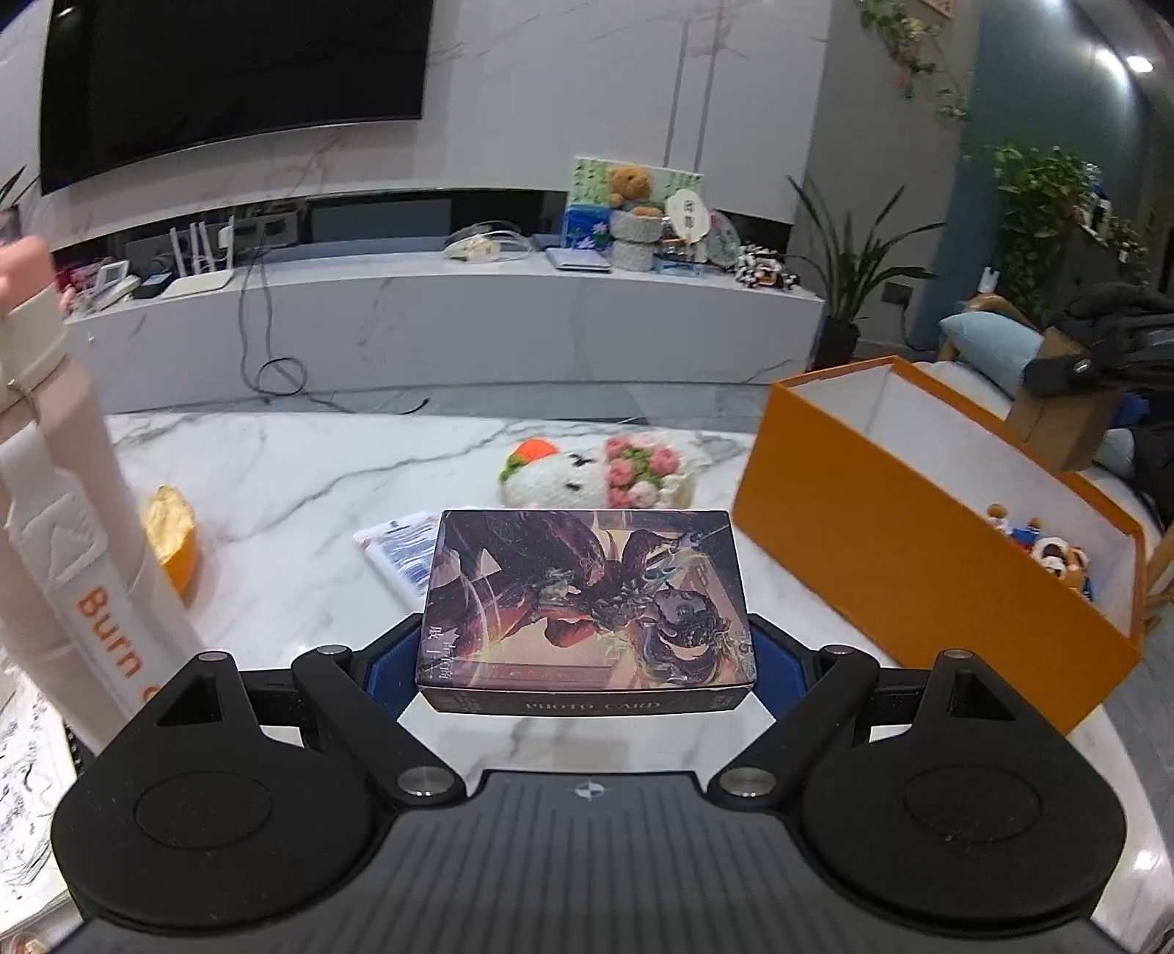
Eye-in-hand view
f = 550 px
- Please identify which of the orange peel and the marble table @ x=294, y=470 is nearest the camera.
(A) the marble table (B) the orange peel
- B
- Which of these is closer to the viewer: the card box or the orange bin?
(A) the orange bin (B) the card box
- B
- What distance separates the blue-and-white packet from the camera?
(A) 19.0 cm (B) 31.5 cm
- B
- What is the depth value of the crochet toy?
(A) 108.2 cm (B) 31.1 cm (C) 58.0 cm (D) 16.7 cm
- B
